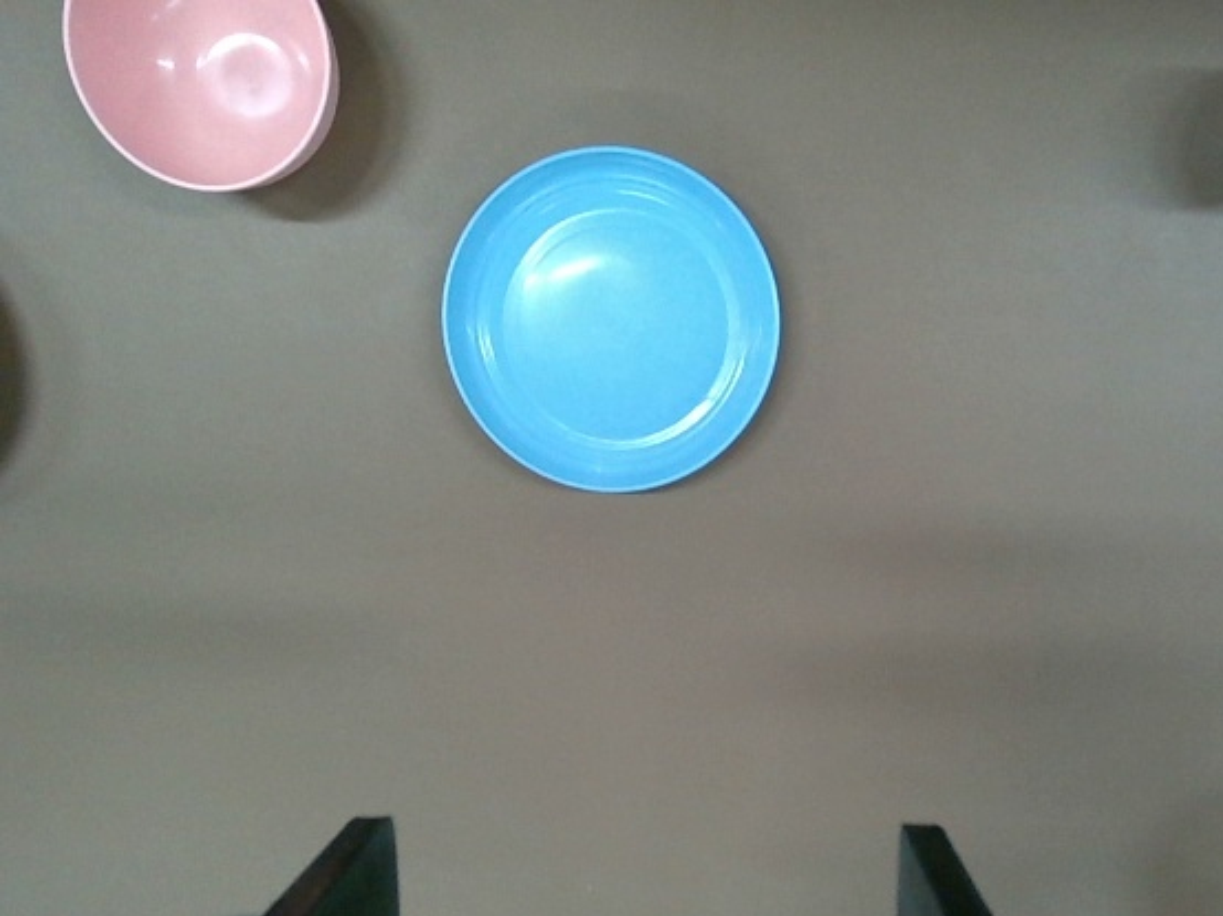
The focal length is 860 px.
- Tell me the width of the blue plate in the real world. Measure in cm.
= 19.9
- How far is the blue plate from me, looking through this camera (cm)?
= 52.1
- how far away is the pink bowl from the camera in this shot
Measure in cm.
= 48.4
